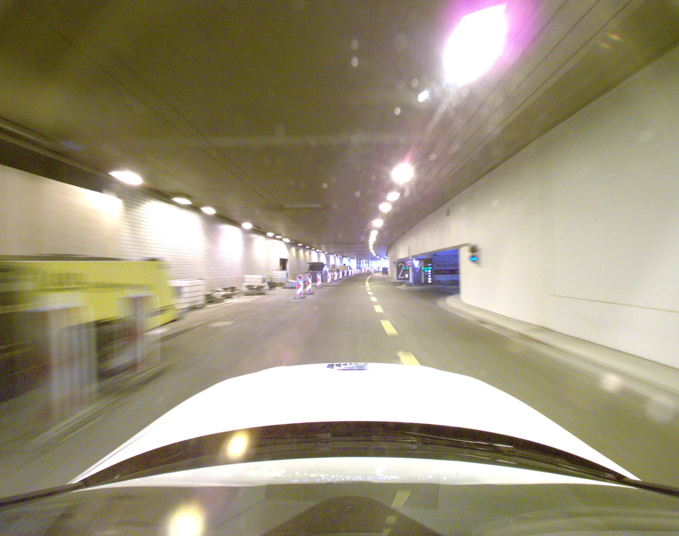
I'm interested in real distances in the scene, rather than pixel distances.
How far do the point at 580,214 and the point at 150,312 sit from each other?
753cm

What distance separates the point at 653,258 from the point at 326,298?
35.8 feet

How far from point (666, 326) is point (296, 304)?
996cm

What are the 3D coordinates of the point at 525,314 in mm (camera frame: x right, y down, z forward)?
(4626, 1201, 6497)

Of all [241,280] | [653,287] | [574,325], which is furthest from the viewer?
[241,280]

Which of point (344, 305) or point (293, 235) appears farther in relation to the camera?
point (293, 235)

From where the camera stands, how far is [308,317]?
7993 mm

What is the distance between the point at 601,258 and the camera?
4.47 metres

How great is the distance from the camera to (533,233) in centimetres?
611

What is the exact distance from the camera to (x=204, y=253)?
12.6 metres

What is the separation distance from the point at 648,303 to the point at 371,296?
412 inches

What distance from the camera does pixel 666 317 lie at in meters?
3.54

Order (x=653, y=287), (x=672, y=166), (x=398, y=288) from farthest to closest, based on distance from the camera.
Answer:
(x=398, y=288)
(x=653, y=287)
(x=672, y=166)

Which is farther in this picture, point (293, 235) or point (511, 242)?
point (293, 235)

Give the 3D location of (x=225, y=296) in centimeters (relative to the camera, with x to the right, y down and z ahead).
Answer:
(-609, 150, 1306)

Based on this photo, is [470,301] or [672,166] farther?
[470,301]

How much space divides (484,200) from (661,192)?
15.9 feet

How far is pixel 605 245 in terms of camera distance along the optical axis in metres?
4.39

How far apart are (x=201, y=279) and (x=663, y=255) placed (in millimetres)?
12170

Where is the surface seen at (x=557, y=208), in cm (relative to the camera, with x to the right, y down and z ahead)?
(449, -121, 535)

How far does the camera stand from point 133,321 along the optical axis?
11.5 ft

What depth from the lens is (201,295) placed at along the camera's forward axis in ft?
33.3

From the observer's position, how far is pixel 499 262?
7549 millimetres
